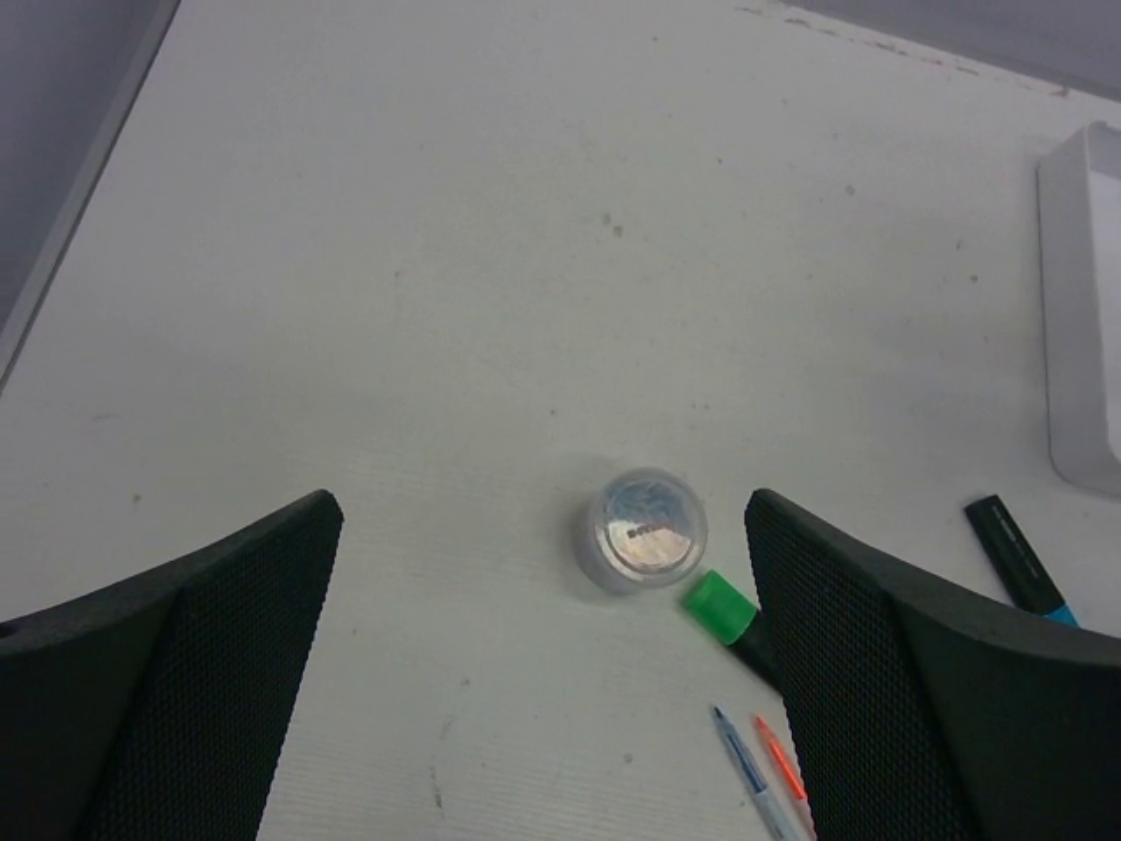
Find the distance between the green cap at (713, 603) and the camera. Report lengths in inches. No need to be exact. Answer: 14 inches
Does the green cap at (713, 603) fit in 2 inches of space side to side? Return a boolean. Answer: true
What's the distance to the orange pen at (776, 745) from the camera position? Report lengths in inches. No need to be exact. Answer: 14 inches
